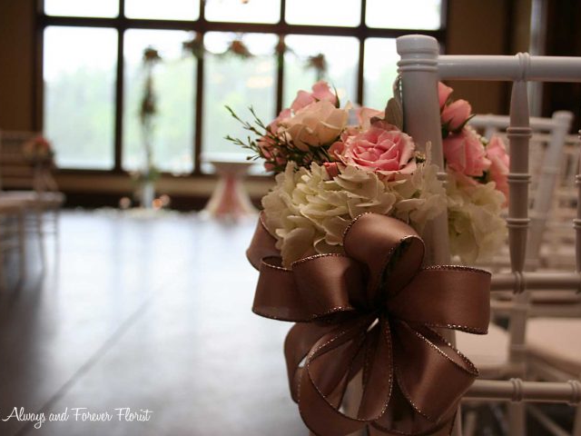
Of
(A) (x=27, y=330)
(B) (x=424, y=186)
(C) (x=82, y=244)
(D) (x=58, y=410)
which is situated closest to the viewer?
(B) (x=424, y=186)

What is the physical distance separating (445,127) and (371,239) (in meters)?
0.30

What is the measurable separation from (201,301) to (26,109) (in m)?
7.78

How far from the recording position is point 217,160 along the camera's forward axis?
9.88m

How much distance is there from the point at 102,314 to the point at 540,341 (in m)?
2.40

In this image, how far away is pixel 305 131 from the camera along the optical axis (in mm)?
916

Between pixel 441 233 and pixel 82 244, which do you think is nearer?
pixel 441 233

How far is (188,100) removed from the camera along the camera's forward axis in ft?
36.7

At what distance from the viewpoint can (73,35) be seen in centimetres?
1103

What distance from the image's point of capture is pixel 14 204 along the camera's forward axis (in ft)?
15.8

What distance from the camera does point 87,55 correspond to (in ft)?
36.3

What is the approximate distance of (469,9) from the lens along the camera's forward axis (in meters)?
10.8

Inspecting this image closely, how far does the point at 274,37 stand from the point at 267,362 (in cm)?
858

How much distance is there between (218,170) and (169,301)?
5.95 metres

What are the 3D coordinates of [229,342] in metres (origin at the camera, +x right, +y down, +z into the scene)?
(-0.25, 0.51, 3.22)

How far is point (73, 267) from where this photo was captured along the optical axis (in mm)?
5129

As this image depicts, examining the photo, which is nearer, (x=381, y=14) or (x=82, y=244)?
(x=82, y=244)

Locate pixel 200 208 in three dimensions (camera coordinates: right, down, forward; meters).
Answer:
(-1.26, -0.13, 10.97)

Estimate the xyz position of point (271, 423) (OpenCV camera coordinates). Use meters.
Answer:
(-0.05, 0.57, 2.20)

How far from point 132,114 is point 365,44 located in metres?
3.41

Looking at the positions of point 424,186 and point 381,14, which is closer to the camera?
point 424,186

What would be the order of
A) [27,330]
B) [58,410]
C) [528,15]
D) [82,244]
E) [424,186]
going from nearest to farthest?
[424,186] < [58,410] < [27,330] < [82,244] < [528,15]

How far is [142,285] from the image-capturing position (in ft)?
14.8
